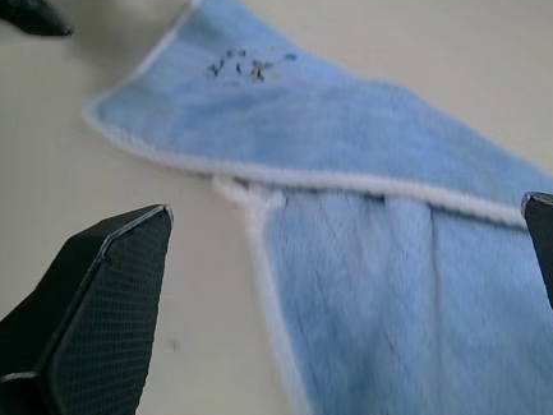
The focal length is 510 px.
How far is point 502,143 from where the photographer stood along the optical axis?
0.296 m

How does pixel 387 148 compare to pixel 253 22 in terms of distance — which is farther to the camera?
pixel 253 22

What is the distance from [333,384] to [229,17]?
0.326 metres

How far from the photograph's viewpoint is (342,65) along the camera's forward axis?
0.362 m

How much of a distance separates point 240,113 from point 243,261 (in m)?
0.109

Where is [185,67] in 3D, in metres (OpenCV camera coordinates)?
(-0.064, -0.099, 0.355)

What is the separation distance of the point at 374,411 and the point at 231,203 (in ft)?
0.405

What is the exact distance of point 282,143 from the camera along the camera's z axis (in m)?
0.279

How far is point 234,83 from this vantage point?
333 millimetres

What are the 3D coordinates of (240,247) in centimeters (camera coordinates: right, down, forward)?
(-1.6, 1.8, 23.9)

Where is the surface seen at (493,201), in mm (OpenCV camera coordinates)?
(112, -3, 254)

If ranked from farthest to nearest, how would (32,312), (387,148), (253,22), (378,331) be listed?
(253,22), (387,148), (378,331), (32,312)

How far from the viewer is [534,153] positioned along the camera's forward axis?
0.290 meters

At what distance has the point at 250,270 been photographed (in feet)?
0.753

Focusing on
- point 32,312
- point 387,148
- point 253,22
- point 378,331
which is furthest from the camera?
point 253,22

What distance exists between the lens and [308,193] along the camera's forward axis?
0.254 meters

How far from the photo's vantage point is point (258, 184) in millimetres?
262

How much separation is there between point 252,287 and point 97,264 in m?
0.154

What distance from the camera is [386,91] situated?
12.70 inches

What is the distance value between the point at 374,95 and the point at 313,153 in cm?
7.5

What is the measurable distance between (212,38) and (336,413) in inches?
11.68

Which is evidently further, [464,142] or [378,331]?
[464,142]

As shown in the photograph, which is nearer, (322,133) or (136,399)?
(136,399)
